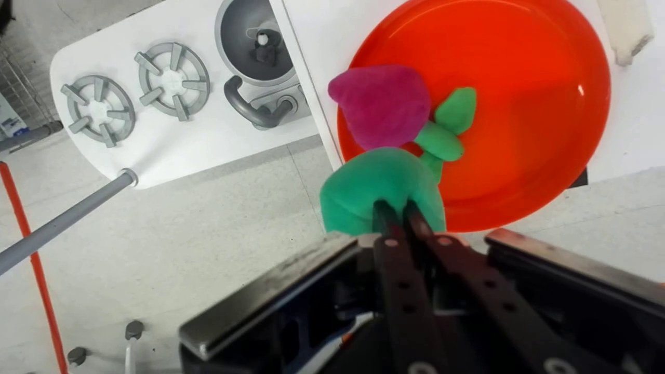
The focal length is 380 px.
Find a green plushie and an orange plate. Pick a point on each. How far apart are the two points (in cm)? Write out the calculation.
Green plushie: pixel (386, 175), depth ~ 16.8 cm
Orange plate: pixel (516, 48), depth ~ 26.2 cm
Difference across the image ~ 13.7 cm
Depth difference = 26.2 - 16.8 = 9.4 cm
Distance = sqrt(difference across the image**2 + depth difference**2) = sqrt(13.7**2 + 9.4**2) = 16.6 cm
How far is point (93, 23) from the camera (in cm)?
110.3
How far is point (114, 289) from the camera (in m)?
1.50
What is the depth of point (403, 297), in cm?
9.3
